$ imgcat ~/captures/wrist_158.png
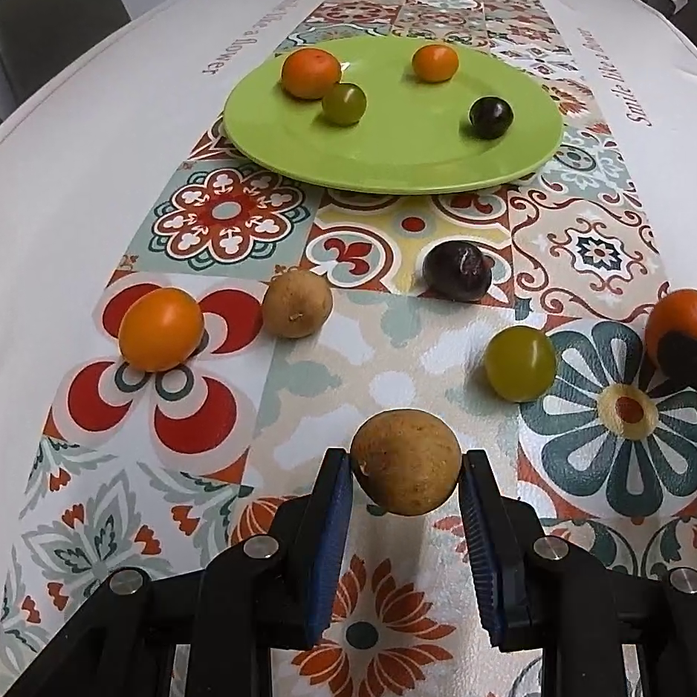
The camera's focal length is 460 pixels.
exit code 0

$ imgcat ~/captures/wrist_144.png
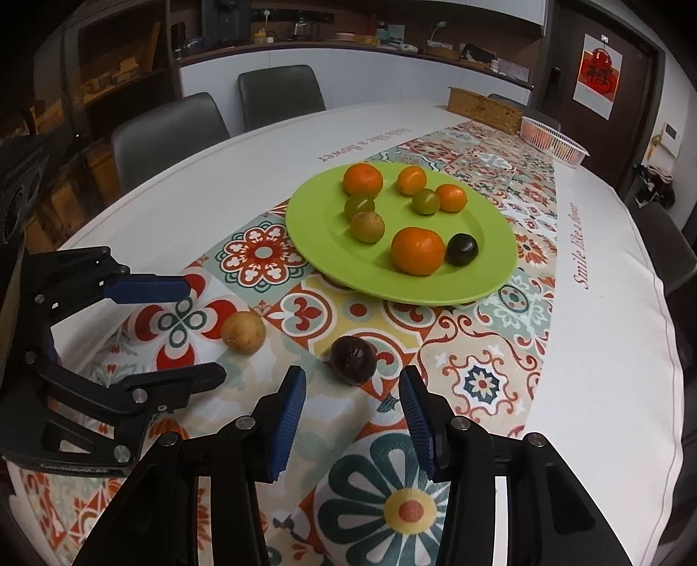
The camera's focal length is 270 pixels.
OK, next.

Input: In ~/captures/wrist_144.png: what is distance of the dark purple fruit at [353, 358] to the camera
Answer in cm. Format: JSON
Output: {"answer_cm": 14.3}
